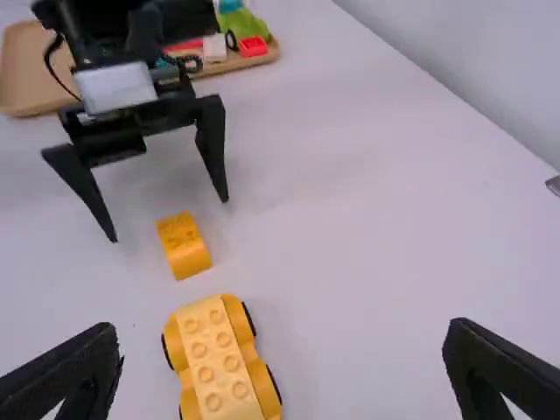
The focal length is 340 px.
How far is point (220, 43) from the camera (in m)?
0.50
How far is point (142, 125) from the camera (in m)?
0.26
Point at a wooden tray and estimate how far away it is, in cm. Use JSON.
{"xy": [30, 92], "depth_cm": 44.4}
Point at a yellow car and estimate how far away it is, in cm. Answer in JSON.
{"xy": [228, 384], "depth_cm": 19.8}
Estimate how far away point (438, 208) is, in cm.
33.1
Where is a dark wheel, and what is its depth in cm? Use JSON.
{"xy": [246, 310], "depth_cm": 24.5}
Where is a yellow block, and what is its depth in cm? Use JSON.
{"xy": [187, 253], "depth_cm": 27.5}
